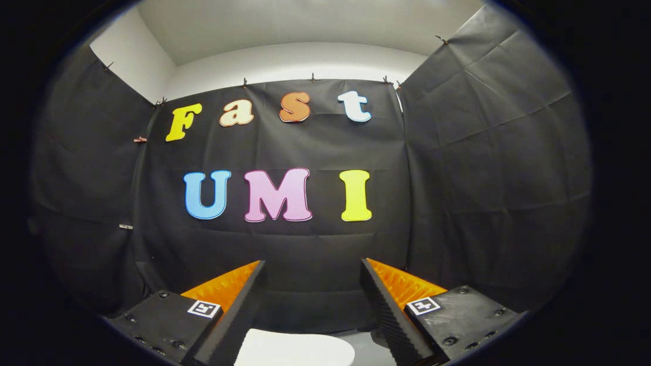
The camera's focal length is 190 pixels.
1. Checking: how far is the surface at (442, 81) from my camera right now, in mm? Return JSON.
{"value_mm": 724}
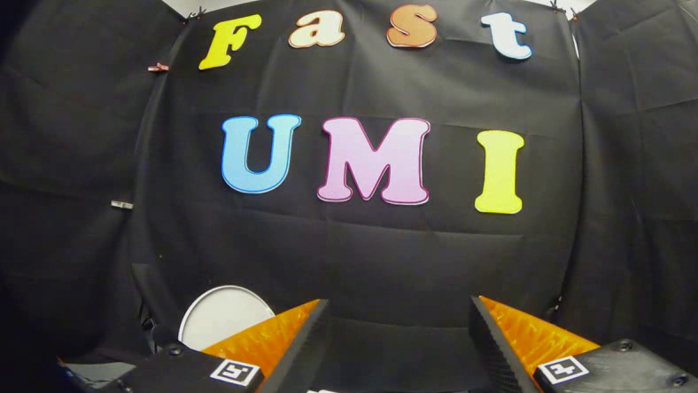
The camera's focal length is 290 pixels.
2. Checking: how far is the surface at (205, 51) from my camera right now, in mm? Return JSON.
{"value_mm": 1132}
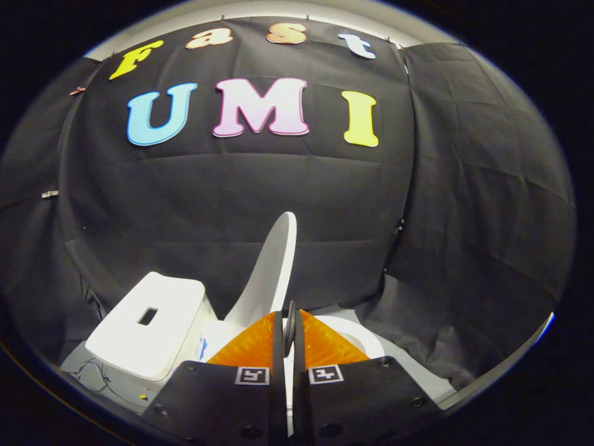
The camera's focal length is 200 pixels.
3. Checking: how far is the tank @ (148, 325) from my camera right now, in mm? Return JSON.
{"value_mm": 266}
